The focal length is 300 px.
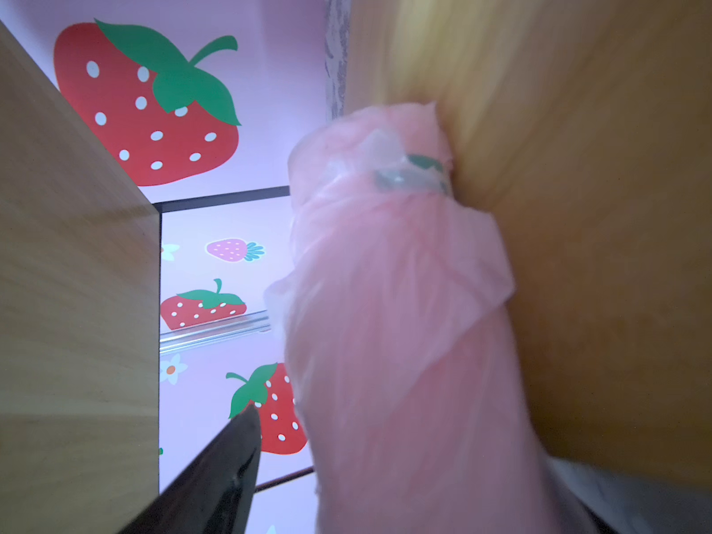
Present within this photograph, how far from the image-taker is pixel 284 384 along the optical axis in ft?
2.25

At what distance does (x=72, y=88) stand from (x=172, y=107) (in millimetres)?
84

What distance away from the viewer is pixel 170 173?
39.7cm

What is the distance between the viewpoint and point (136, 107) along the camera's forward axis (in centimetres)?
32.6

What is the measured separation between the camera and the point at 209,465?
2.85 inches

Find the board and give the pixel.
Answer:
(634, 232)

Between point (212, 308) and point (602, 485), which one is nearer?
point (602, 485)

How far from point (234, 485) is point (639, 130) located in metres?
0.12

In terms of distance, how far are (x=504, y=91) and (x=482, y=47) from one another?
0.01m

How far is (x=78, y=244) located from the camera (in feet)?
0.49

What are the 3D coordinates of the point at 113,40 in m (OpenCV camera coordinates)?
(-0.223, -0.194, 0.276)

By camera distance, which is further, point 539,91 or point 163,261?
point 163,261

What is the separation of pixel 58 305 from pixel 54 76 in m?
0.29

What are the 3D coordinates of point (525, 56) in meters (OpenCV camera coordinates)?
(0.035, -0.040, 0.060)

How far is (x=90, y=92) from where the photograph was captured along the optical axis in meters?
0.30

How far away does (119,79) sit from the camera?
0.30 m

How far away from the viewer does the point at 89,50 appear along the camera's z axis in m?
0.28

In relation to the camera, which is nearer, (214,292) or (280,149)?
(280,149)
